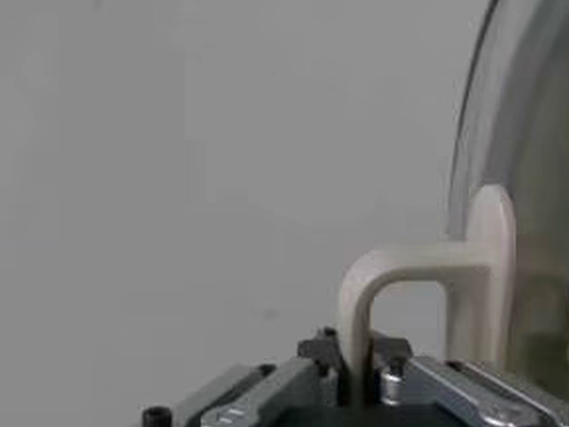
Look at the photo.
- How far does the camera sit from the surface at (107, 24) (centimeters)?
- ~46.8 centimeters
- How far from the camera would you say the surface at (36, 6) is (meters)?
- ~0.466 meters
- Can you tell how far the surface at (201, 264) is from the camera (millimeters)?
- ~496 millimeters
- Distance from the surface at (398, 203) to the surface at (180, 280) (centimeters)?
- ~17.6 centimeters
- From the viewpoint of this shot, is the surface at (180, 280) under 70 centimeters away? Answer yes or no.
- yes
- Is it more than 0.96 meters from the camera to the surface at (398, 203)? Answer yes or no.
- no
